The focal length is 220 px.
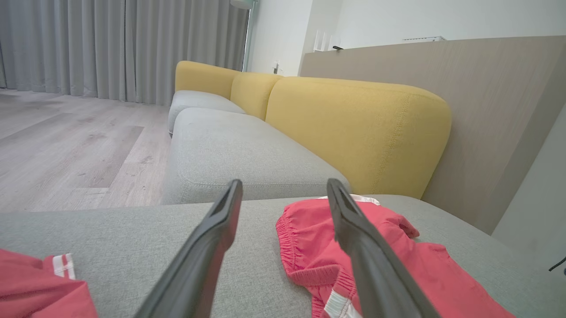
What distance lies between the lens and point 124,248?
0.773 ft

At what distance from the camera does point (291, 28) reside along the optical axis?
1900mm

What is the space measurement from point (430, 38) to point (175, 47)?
304.0cm

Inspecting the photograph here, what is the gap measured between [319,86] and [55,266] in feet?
3.536

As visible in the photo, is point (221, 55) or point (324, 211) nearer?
point (324, 211)

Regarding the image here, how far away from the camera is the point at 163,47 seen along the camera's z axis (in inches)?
110.32

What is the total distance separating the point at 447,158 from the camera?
800 millimetres

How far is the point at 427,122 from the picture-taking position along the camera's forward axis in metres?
0.682

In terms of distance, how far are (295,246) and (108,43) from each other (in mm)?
3514

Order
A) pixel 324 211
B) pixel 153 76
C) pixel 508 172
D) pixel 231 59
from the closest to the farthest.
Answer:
pixel 324 211 < pixel 508 172 < pixel 153 76 < pixel 231 59

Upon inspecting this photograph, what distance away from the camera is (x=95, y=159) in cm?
118.5

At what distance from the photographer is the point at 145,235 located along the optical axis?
0.863ft

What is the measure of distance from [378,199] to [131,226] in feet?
1.710

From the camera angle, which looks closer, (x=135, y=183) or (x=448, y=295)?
(x=448, y=295)

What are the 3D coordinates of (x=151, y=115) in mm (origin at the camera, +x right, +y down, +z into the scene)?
(-1448, -585, 2349)

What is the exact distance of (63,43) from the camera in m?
2.352

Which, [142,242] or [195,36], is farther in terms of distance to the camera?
[195,36]

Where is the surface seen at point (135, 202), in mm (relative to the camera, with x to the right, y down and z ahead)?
(-622, 142, 900)

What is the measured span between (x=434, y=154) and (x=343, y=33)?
1.391 metres

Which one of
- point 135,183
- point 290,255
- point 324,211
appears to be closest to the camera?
point 290,255

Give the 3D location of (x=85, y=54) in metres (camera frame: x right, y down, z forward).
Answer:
(-2.362, -1.374, 2.454)

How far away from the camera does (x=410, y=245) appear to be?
0.287 meters

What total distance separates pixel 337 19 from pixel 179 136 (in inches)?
64.90
